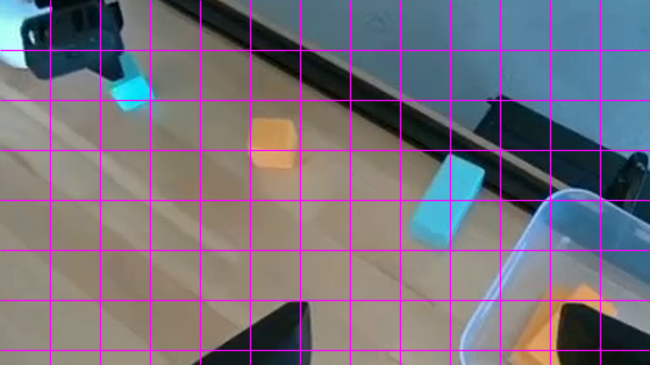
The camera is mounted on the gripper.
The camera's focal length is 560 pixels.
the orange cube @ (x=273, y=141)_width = 3.8 centimetres.
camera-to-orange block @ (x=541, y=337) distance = 36.9 centimetres.
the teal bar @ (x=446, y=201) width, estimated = 3.3 centimetres.
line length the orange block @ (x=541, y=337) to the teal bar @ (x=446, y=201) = 11.7 centimetres.
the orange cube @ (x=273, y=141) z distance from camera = 43.6 centimetres.
